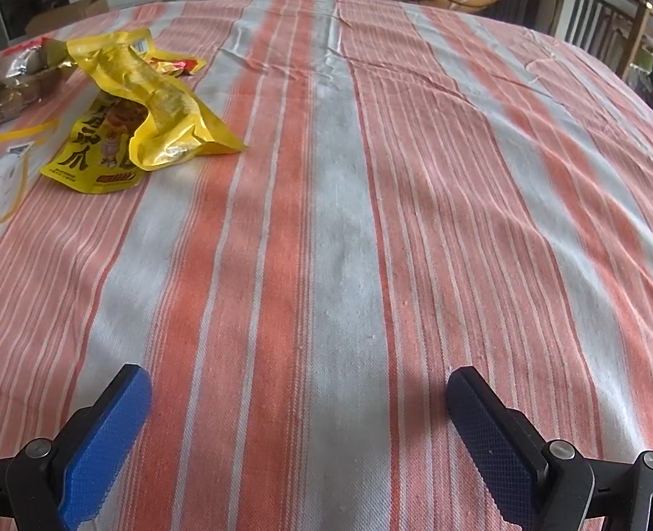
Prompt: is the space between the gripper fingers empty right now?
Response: Yes, nothing held.

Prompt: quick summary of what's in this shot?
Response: A gripper with blue-padded fingers is over a surface covered in striped cloth, with some yellow packets and other wrappers bunched up at the upper left.

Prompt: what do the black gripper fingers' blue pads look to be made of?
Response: They look like textured rubber or soft plastic.

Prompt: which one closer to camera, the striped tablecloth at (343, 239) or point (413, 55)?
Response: striped tablecloth at (343, 239)

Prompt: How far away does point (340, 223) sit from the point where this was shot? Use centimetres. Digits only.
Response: 15.5

